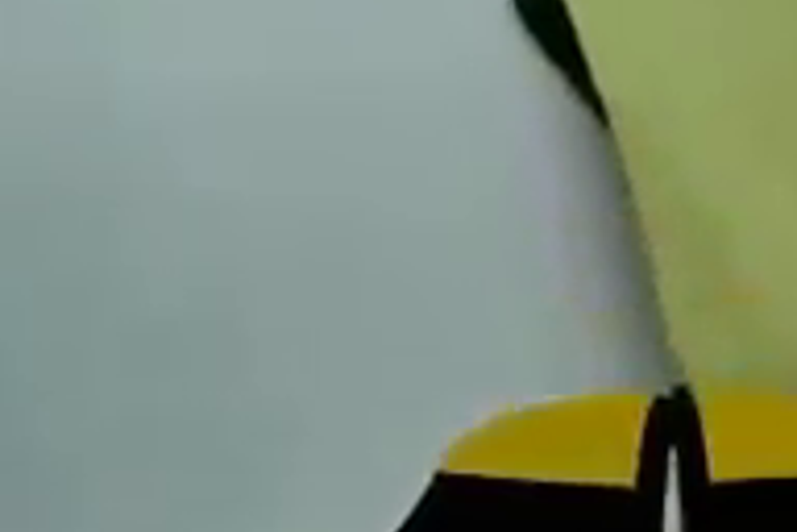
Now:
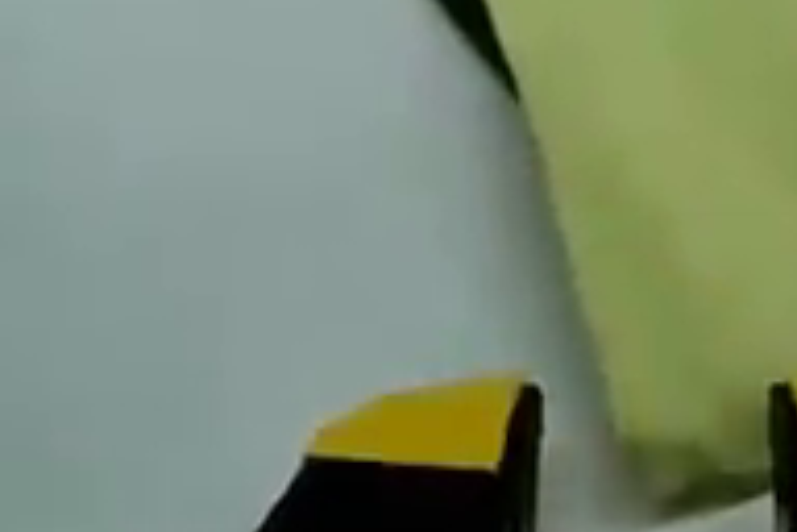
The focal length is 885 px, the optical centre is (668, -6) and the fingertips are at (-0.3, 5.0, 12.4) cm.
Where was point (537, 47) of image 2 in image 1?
[630, 97]
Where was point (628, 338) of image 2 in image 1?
[704, 348]
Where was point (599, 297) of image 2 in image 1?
[685, 315]
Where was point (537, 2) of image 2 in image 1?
[630, 56]
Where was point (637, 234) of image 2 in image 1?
[713, 259]
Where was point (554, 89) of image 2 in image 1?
[645, 135]
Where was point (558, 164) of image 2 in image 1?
[648, 201]
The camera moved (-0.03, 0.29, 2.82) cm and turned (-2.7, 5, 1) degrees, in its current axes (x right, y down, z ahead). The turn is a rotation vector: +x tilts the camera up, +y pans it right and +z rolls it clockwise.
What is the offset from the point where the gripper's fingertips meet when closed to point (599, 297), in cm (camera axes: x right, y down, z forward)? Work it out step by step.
In image 1: (685, 315)
Lens distortion: too large to triangulate
Estimated depth ≈ 14.5 cm
Right of the camera ≈ -1.2 cm
Down from the camera ≈ 5.2 cm
Offset = (right, down, depth) - fingertips = (-1.2, 5.2, 14.5) - (-0.3, 5.0, 12.4) = (-0.9, 0.2, 2.1) cm
Between the fingers? no
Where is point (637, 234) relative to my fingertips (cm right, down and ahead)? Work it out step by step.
In image 1: (713, 259)
Lens distortion: too large to triangulate
Estimated depth ≈ 15.5 cm
Right of the camera = (x - centre x) · depth / focal length = (637 - 668) · 15.5 / 885 = -0.5 cm
Down from the camera = (y - centre y) · depth / focal length = (234 - (-6)) · 15.5 / 885 = 4.2 cm
Offset = (right, down, depth) - fingertips = (-0.5, 4.2, 15.5) - (-0.3, 5.0, 12.4) = (-0.2, -0.8, 3.1) cm
Between the fingers? no
